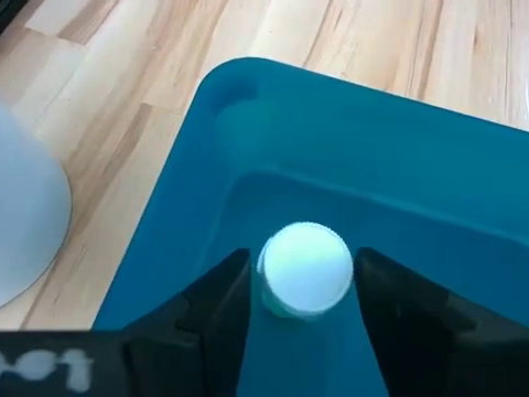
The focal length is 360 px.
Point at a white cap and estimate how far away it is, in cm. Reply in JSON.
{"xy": [303, 268], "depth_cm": 10.3}
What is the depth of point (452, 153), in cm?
13.6
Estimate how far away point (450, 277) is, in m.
0.17
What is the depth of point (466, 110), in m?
0.20
